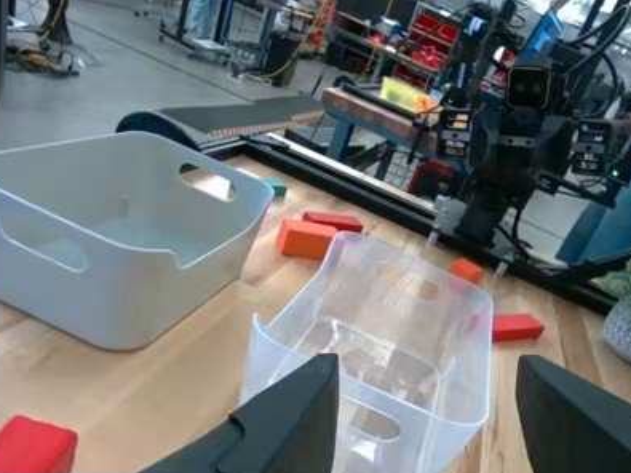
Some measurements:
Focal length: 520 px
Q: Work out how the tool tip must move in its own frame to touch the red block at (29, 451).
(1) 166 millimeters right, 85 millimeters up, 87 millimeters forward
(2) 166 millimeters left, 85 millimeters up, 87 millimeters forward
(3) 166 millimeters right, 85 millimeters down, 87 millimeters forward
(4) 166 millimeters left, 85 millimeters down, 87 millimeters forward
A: (4) 166 millimeters left, 85 millimeters down, 87 millimeters forward
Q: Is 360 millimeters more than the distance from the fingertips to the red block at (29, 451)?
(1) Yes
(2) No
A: (1) Yes
